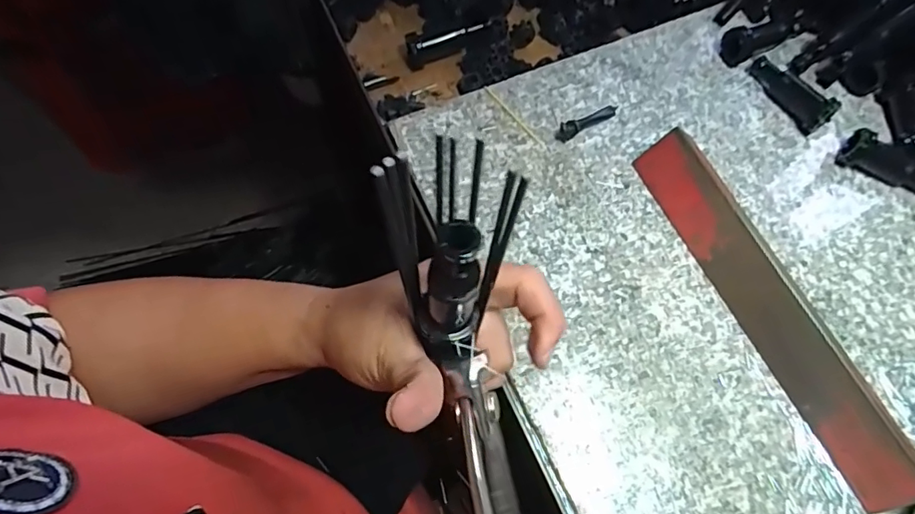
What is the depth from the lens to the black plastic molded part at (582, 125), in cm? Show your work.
Opposite edges: (554, 137), (615, 105)
Real size across the line of sight ≈ 4.8 cm
Size in the image = √((615 − 554)² + (137 − 105)²) = 69 px
Focal length ≈ 530 px
Depth = focal length × real size / size in the image = 530 × 4.8 / 69 = 36.9 cm
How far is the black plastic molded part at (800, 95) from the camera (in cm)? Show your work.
Opposite edges: (761, 56), (823, 124)
Real size across the line of sight ≈ 6.6 cm
Size in the image = √((823 − 761)² + (124 − 56)²) = 92 px
Depth = focal length × real size / size in the image = 530 × 6.6 / 92 = 38.0 cm
